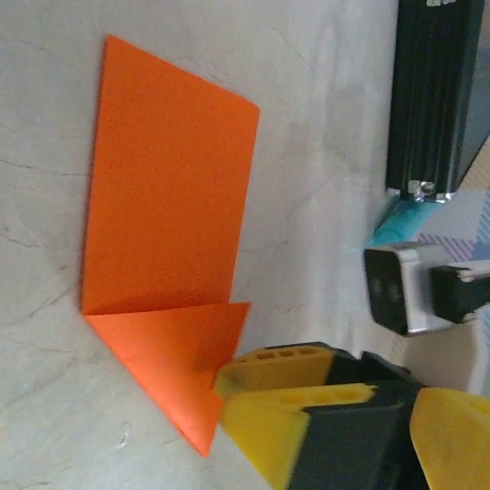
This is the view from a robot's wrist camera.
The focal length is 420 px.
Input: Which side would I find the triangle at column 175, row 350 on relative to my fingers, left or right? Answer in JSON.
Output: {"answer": "left"}
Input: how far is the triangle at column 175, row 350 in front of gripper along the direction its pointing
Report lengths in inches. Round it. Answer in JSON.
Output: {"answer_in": 3}
